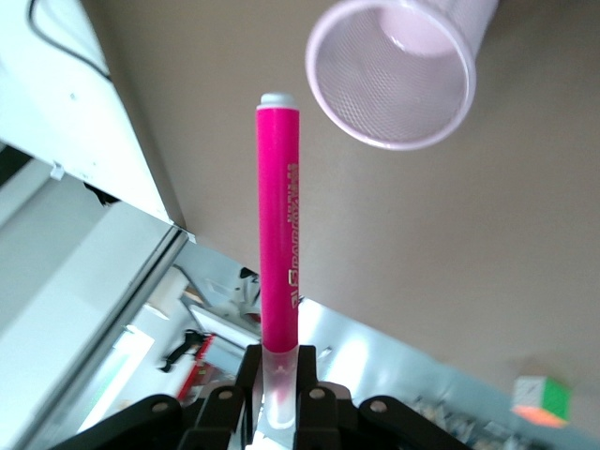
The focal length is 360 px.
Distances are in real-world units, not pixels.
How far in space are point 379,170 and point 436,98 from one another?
0.149 metres

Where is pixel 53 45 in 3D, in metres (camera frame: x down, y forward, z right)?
(-0.219, 0.430, -0.297)

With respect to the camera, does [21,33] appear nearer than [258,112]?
No

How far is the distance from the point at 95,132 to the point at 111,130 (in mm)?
52

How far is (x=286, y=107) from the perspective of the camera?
4.58 inches

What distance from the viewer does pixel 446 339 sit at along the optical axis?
0.685m

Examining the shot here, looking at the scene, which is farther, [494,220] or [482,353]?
[482,353]

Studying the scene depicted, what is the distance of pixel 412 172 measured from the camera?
353 mm

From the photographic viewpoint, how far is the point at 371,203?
1.395 feet

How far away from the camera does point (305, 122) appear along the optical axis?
362mm

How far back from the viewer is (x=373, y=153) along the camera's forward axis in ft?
1.168

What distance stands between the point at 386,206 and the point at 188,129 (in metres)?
0.267

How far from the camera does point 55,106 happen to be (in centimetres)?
57.4

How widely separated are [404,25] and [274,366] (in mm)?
203

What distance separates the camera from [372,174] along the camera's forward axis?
1.257ft

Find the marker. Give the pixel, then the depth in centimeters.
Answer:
[278, 225], 12.6 centimeters

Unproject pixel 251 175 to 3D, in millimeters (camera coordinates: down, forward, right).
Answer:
(-72, 495, -70)
